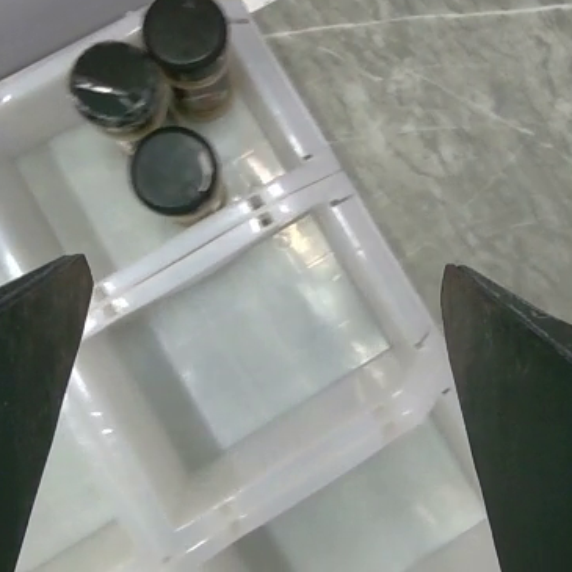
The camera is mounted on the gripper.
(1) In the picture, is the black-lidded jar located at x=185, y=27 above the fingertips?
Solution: yes
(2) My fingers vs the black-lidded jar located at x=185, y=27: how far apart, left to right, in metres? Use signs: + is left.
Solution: +0.044
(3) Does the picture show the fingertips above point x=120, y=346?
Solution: yes
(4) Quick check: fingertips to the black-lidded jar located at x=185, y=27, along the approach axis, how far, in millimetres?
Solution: 160
